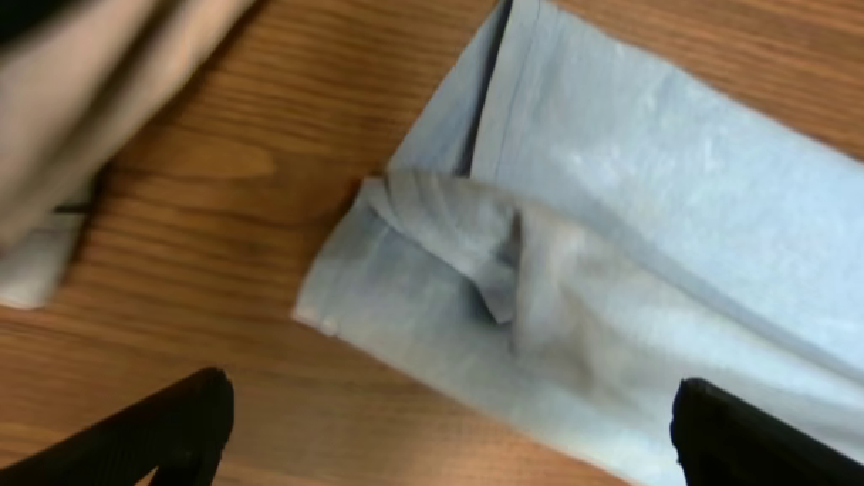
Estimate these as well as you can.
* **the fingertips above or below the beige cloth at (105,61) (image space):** below
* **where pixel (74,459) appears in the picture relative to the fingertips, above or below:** below
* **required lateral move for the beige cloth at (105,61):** left
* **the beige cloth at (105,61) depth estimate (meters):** 0.101
